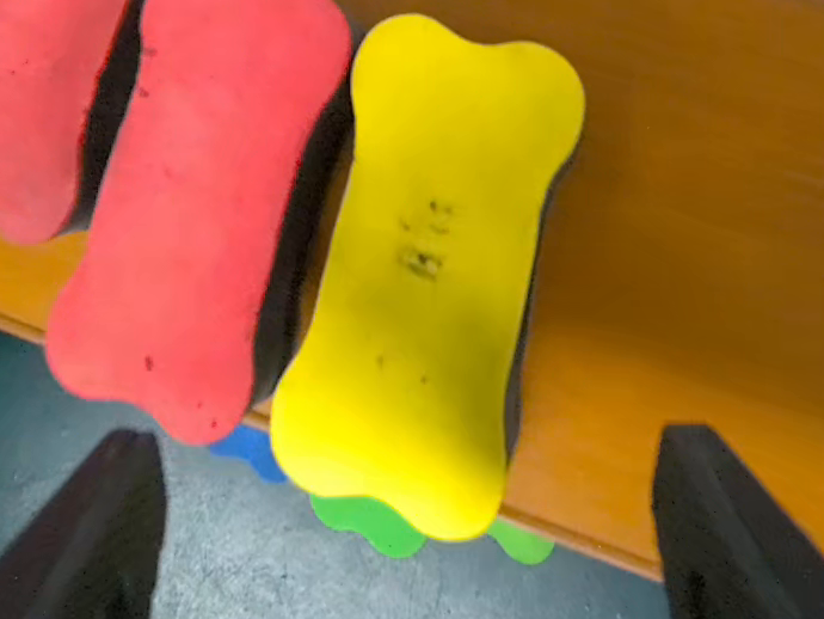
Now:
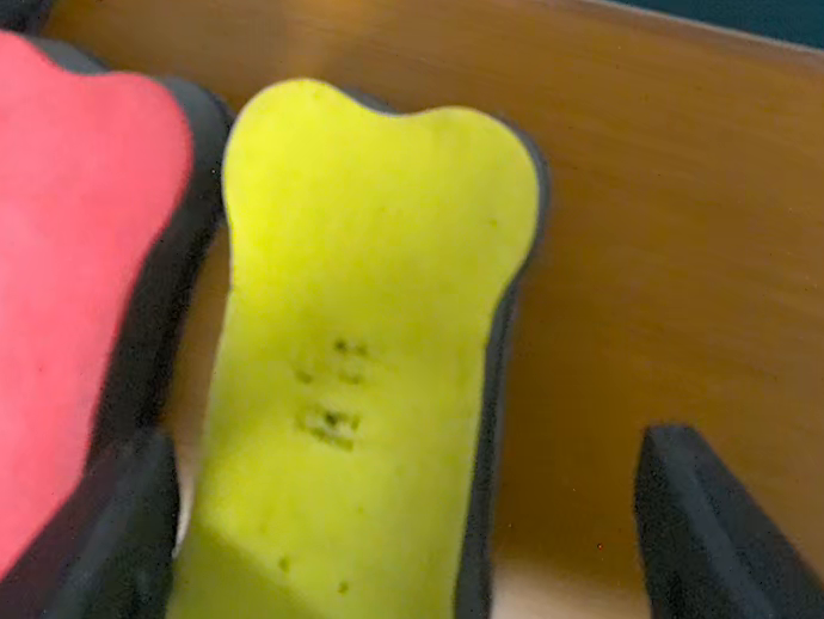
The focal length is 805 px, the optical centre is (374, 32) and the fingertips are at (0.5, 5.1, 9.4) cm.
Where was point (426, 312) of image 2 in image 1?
[498, 183]
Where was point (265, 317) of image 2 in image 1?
[379, 182]
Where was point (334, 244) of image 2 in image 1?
[433, 132]
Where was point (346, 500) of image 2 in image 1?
[430, 316]
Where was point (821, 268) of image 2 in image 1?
[810, 151]
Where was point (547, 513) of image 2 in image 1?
[583, 331]
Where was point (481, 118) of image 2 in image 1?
[544, 49]
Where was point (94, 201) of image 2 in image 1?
[279, 80]
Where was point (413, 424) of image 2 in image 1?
[484, 264]
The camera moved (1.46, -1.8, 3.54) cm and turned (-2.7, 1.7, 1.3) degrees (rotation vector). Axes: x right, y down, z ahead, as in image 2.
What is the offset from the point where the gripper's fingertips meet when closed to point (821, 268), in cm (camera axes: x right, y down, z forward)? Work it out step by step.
Same point in image 1: (810, 151)
Lens distortion: small
With the camera's turn undone = (810, 151) rotated by (2.7, -1.7, -1.3) degrees = (779, 102)
Disparity in y = 102 − 268 = -166 px
Pixels from centre = 102 − 32 = 70 px
Depth = (focal length × move down − pixels from centre × move ahead) / disparity = (805 × (-1.8) − 70 × 3.54) / (-166) = (-1449 − 247.8) / (-166) = -1696.8 / (-166) = 10.2 cm
Right of the camera ≈ 5.7 cm
Down from the camera ≈ 2.8 cm
From the fingertips = (right, down, depth) − fingertips = (5.7, 2.8, 10.2) − (0.5, 5.1, 9.4) = (5.2, -2.3, 0.8) cm
Between the fingers? no
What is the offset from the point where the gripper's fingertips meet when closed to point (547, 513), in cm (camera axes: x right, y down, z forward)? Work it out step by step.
Same point in image 1: (583, 331)
Lens distortion: small
With the camera's turn undone = (583, 331) rotated by (2.7, -1.7, -1.3) degrees = (561, 282)
Disparity in y = 282 − 513 = -231 px
Pixels from centre = 282 − 32 = 250 px
Depth = (focal length × move down − pixels from centre × move ahead) / disparity = (805 × (-1.8) − 250 × 3.54) / (-231) = (-1449 − 885) / (-231) = -2334 / (-231) = 10.1 cm
Right of the camera ≈ 2.2 cm
Down from the camera ≈ 5.6 cm
From the fingertips = (right, down, depth) − fingertips = (2.2, 5.6, 10.1) − (0.5, 5.1, 9.4) = (1.7, 0.5, 0.7) cm
Between the fingers? yes
